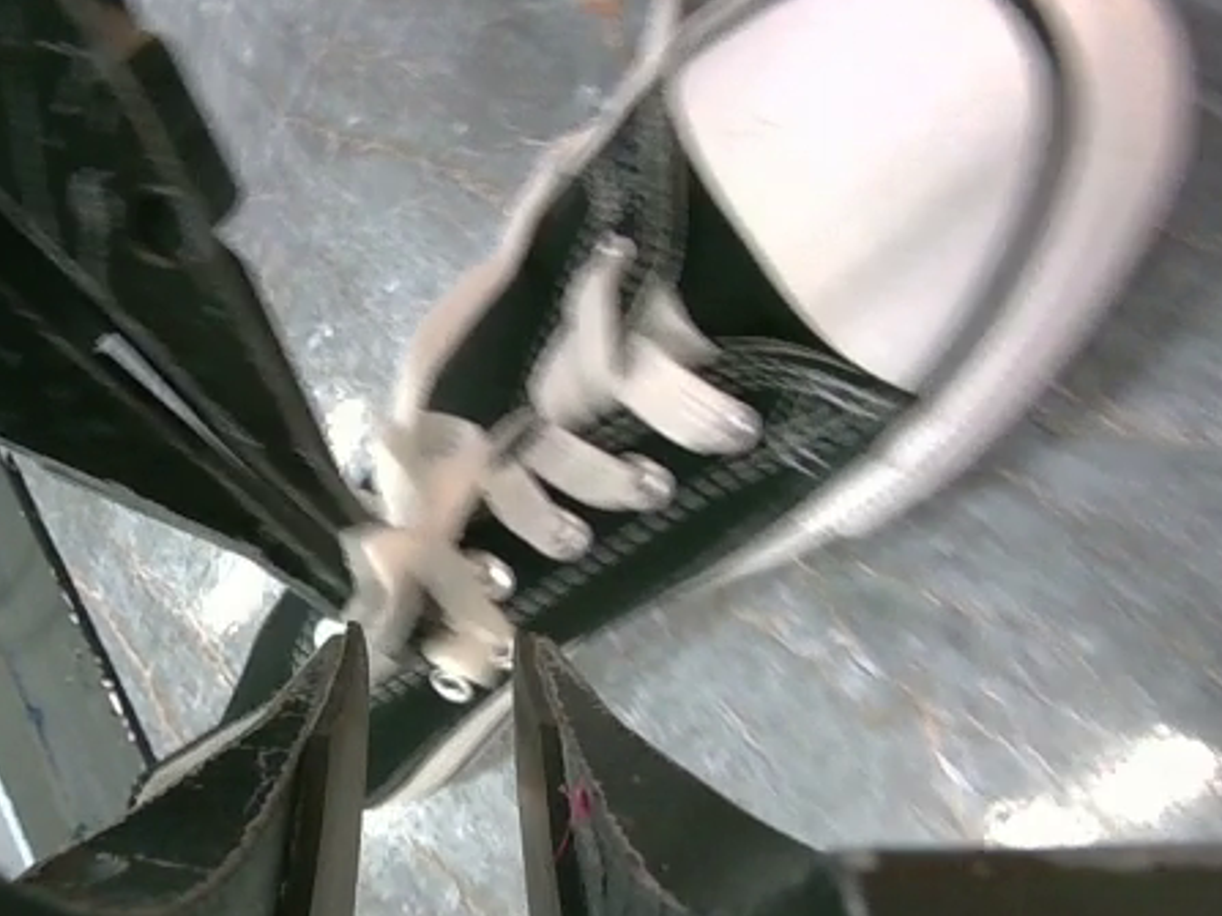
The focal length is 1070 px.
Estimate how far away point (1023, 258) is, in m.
0.147
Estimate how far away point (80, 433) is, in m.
0.134
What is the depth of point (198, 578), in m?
0.363
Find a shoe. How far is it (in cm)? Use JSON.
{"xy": [870, 190], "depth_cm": 15.3}
